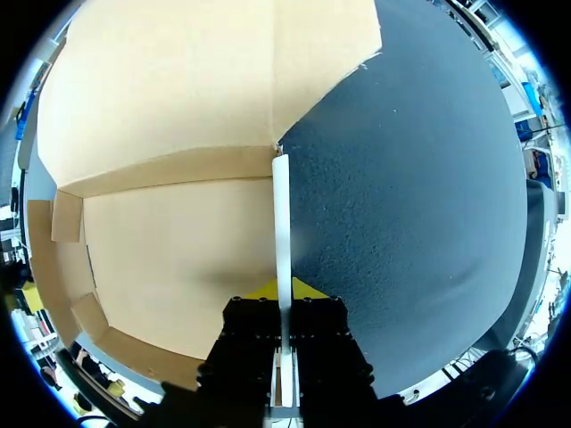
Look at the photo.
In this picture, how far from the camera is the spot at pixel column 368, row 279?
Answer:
0.11 metres
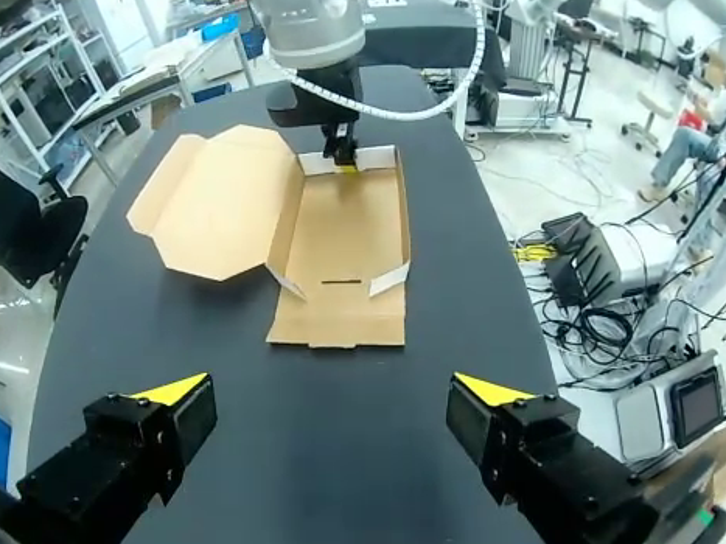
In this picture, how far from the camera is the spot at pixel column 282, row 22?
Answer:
0.22 metres
